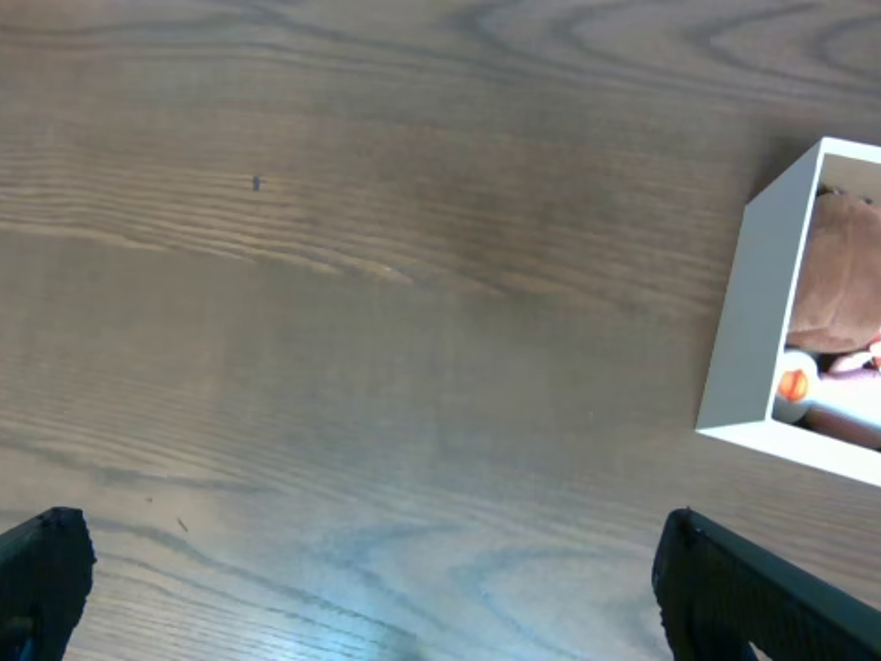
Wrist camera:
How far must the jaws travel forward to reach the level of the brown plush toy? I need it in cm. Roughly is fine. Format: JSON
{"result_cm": 27}

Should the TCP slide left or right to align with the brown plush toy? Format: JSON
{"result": "right"}

